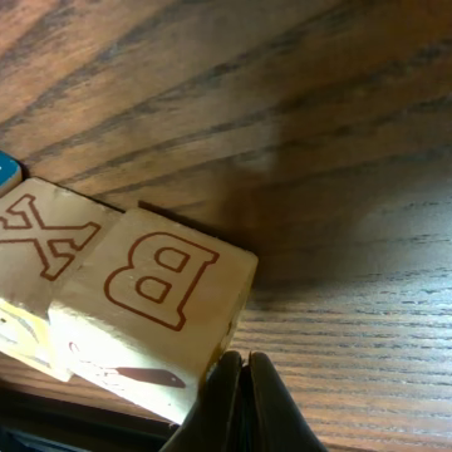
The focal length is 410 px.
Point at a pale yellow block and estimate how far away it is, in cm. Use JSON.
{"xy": [147, 306], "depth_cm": 7.7}
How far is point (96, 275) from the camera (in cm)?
7.9
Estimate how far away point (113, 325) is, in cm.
7.3
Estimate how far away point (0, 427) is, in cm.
23.4
